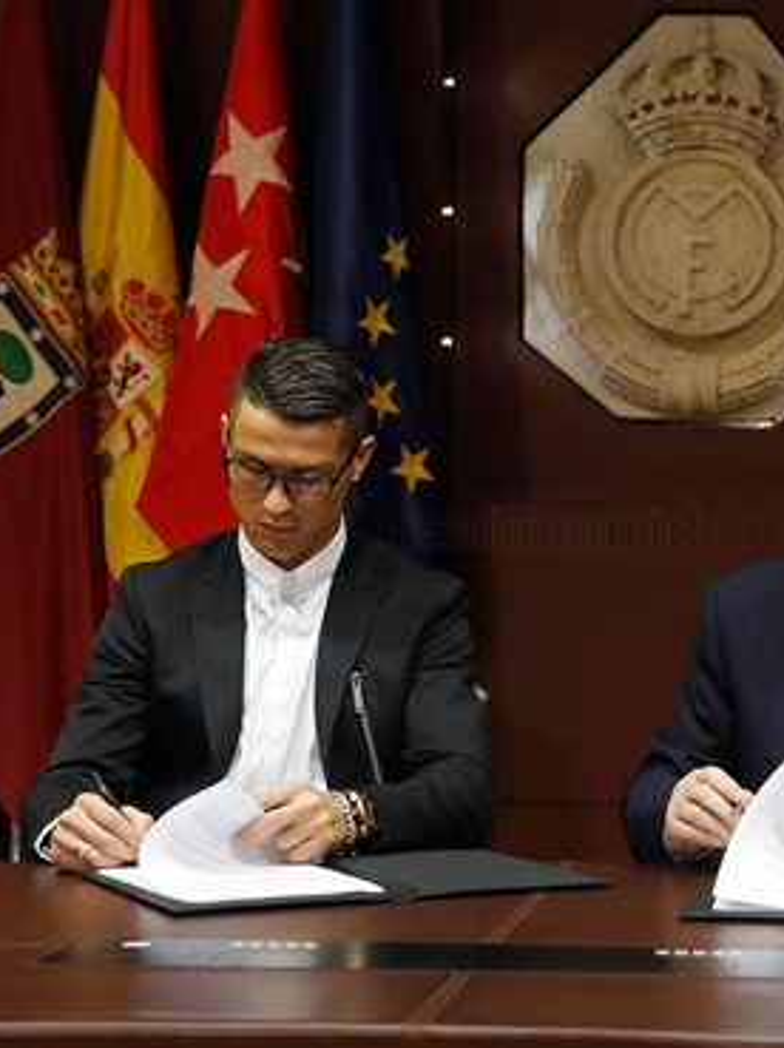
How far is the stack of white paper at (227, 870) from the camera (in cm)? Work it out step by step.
Edge pixels: (95, 873), (384, 892)
Actual size ≈ 37.4 cm
Size in the image = √((384 - 95)² + (892 - 873)²) = 290 px
Focal length ≈ 1670 px
Distance from the camera = focal length × actual size / size in the image = 1670 × 37.4 / 290 = 215.4 cm
